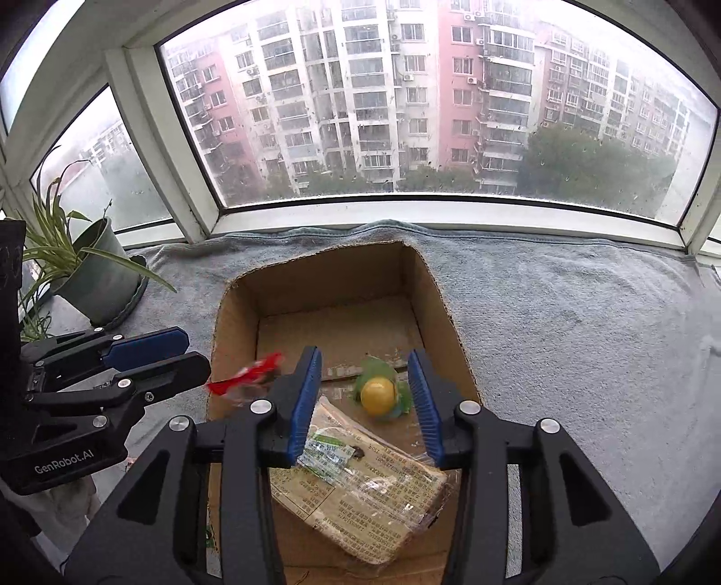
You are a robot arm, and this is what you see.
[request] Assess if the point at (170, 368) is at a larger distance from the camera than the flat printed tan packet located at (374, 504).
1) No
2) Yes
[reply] 1
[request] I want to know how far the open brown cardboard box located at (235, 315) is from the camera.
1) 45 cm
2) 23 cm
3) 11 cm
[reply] 2
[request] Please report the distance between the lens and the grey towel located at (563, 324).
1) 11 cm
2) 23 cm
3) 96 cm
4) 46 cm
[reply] 2
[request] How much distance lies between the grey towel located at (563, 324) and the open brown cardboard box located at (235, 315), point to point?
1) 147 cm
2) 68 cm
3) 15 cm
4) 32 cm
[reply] 4
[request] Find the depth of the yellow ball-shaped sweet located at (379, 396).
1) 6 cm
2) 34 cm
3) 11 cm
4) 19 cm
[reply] 4
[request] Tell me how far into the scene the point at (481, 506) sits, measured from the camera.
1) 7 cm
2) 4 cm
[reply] 2
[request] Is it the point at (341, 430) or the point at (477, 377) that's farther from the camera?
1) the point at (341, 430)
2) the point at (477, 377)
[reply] 2
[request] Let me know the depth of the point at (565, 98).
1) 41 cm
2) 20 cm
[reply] 2
